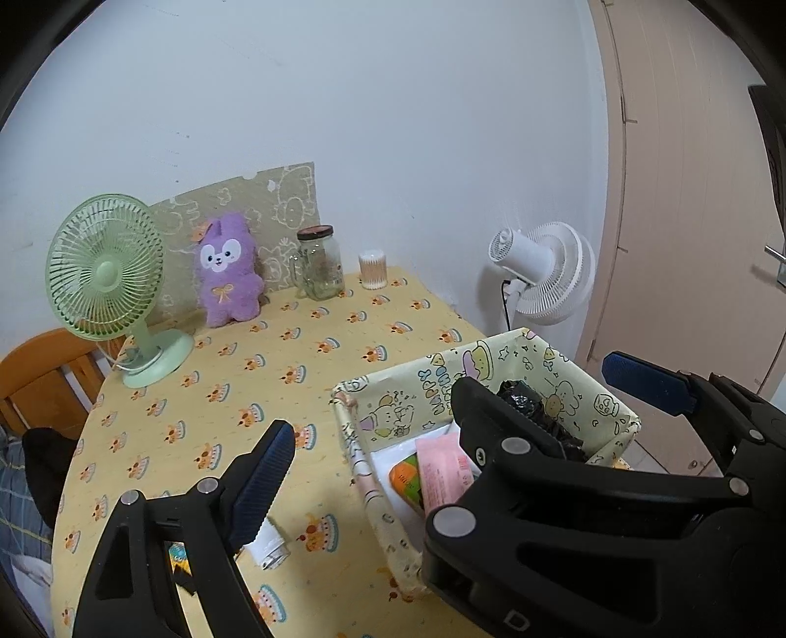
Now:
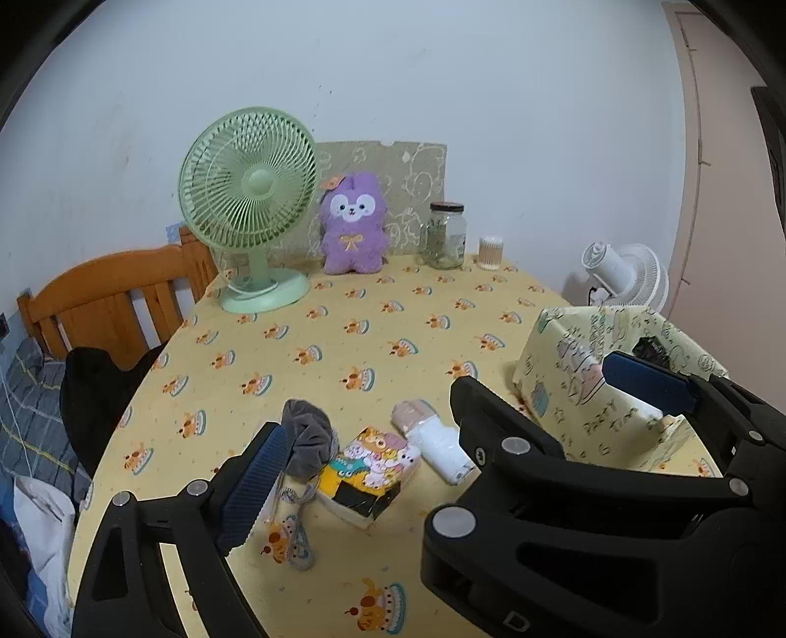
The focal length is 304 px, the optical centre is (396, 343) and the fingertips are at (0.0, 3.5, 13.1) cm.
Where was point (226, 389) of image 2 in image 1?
[120, 473]
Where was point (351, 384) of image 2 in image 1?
[202, 463]
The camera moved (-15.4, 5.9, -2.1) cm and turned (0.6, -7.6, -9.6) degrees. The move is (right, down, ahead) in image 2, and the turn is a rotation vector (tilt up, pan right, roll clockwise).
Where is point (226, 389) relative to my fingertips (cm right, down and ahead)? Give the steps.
Same point in image 1: (120, 473)
Lens distortion: too large to triangulate
Depth by eye: about 30.3 cm
Right of the camera: about -19.2 cm
Down from the camera: about 5.2 cm
From the fingertips = (right, down, depth) - fingertips = (-19.2, 5.2, 30.3) - (0.0, 3.5, 13.1) = (-19.2, 1.7, 17.2) cm
Between the fingers? no
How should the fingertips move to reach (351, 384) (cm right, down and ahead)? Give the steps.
Same point in image 1: (202, 463)
Lens distortion: too large to triangulate
Depth by eye: about 31.9 cm
Right of the camera = (x - centre x) * depth / focal length = (351 - 396) * 31.9 / 304 = -4.7 cm
Down from the camera = (y - centre y) * depth / focal length = (384 - 343) * 31.9 / 304 = 4.3 cm
From the fingertips = (right, down, depth) - fingertips = (-4.7, 4.3, 31.9) - (0.0, 3.5, 13.1) = (-4.7, 0.8, 18.8) cm
Between the fingers? no
